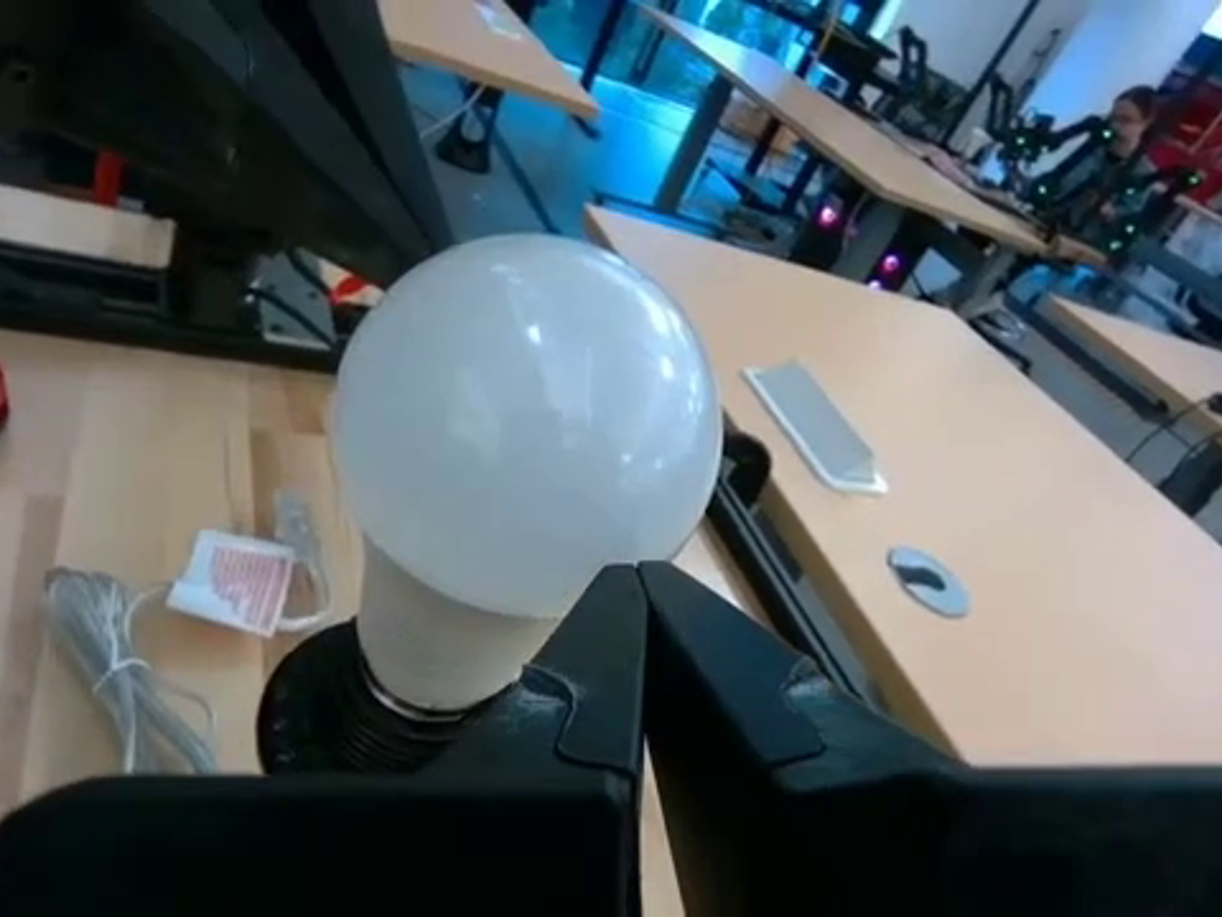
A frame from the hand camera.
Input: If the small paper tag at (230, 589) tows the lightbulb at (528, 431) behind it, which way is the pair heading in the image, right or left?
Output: Left
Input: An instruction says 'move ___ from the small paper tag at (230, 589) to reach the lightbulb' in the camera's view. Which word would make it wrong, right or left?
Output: Left
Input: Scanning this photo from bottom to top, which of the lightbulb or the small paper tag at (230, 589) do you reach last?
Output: The lightbulb
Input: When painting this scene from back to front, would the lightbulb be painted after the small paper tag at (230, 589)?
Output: Yes
